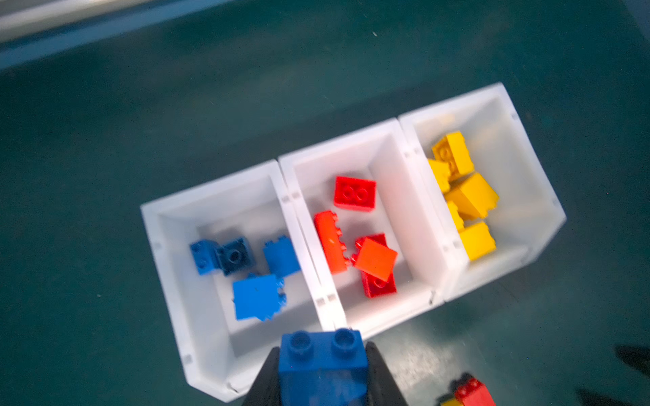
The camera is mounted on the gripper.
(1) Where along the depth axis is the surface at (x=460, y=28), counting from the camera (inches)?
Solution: ~12.9 in
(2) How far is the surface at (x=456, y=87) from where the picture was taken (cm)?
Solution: ~31.5 cm
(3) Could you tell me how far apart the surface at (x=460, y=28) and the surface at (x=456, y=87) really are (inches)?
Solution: ~3.5 in
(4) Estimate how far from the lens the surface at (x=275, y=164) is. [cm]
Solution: ~20.3 cm
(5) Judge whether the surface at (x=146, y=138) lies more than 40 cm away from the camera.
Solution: No
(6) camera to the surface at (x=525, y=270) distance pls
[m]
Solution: ~0.287 m
